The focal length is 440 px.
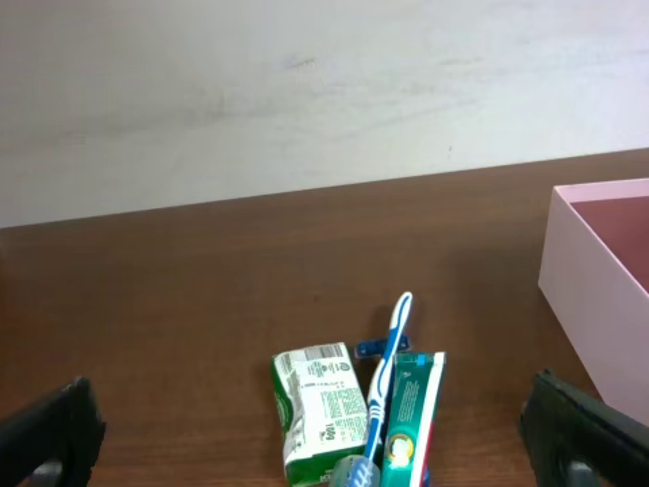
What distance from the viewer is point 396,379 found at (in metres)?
0.28

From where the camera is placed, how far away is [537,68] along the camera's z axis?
546 millimetres

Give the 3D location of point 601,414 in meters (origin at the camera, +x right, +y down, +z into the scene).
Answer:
(0.046, 0.029, 0.074)

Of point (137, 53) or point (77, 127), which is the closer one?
point (137, 53)

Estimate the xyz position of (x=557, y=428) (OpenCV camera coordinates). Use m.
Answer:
(0.044, 0.035, 0.083)

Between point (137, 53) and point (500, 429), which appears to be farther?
point (137, 53)

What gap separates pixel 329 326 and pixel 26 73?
512mm

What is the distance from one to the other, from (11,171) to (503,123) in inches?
27.03

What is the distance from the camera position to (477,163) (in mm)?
608

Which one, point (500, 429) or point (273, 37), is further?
point (273, 37)

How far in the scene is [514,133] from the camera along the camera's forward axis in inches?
23.12

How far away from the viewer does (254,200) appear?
61.8 centimetres

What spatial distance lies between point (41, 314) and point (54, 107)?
11.37 inches

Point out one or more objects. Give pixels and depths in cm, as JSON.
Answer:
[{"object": "toothbrush", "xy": [388, 359], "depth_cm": 29.7}, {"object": "toothpaste box", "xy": [413, 420], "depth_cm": 25.0}, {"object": "green soap box", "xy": [321, 405], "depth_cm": 26.6}]

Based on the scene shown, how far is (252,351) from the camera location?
0.36 metres

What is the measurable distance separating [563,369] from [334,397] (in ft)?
0.53

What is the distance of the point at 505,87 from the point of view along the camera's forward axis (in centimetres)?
55.8

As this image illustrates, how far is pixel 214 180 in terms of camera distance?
24.48 inches
